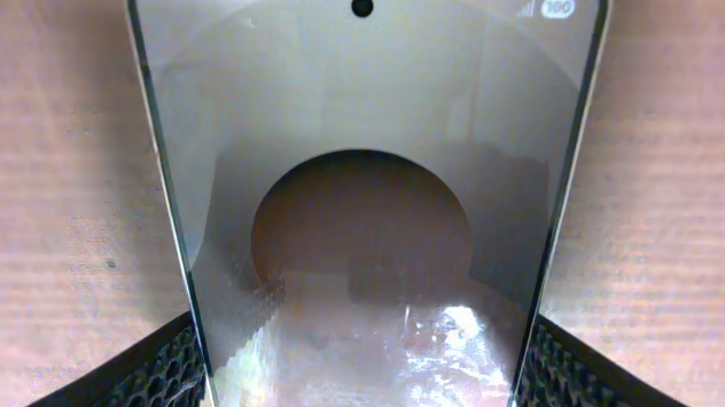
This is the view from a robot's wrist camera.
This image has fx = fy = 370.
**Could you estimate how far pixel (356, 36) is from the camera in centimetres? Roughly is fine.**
About 6 cm.

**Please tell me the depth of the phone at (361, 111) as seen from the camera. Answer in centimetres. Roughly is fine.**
It's roughly 7 cm from the lens.

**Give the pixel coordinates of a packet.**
I don't see any packet in this image.

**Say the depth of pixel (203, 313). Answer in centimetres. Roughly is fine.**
It's about 9 cm away.

